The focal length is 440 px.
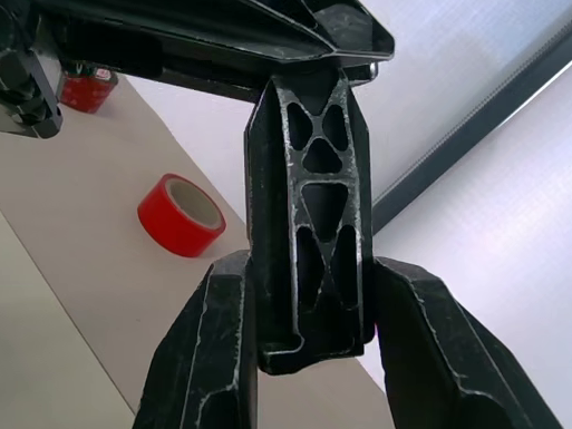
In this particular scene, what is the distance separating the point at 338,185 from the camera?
0.095m

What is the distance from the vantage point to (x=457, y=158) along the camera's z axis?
0.767m

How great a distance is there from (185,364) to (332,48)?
0.071 meters

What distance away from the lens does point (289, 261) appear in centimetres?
9.2

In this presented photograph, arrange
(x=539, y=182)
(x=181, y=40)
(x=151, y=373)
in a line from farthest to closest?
1. (x=539, y=182)
2. (x=181, y=40)
3. (x=151, y=373)

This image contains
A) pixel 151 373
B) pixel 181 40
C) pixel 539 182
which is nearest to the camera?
pixel 151 373

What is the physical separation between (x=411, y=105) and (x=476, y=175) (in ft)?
0.565

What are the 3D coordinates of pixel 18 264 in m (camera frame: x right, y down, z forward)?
(-0.195, 0.037, 0.316)

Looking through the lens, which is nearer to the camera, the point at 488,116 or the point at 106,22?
the point at 106,22

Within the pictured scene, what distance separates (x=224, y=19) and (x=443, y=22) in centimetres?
81.2

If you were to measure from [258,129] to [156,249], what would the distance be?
1.287 feet

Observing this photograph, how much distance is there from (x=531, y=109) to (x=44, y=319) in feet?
2.561

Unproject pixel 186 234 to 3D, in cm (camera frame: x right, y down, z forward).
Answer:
(-10.6, 2.2, 47.2)

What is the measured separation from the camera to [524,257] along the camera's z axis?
2.427 ft

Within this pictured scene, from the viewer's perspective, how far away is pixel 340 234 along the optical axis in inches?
3.72

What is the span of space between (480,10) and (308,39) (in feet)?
2.690

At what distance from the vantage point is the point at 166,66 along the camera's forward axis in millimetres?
93

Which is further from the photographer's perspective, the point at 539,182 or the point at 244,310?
the point at 539,182

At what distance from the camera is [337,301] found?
0.304 feet

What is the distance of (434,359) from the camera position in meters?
0.065

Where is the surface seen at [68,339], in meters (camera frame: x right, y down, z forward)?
(-0.151, 0.087, 0.302)

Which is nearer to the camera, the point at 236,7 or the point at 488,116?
the point at 236,7

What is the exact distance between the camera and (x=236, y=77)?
100 millimetres
